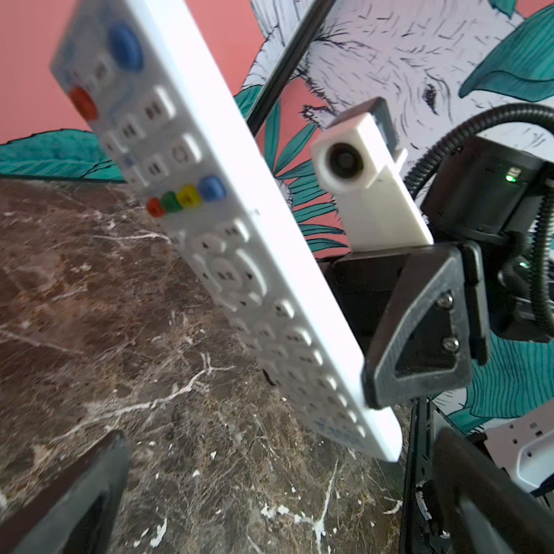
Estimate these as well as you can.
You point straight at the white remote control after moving 30 millimeters left and 94 millimeters up.
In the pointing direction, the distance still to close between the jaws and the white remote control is 19 millimeters.
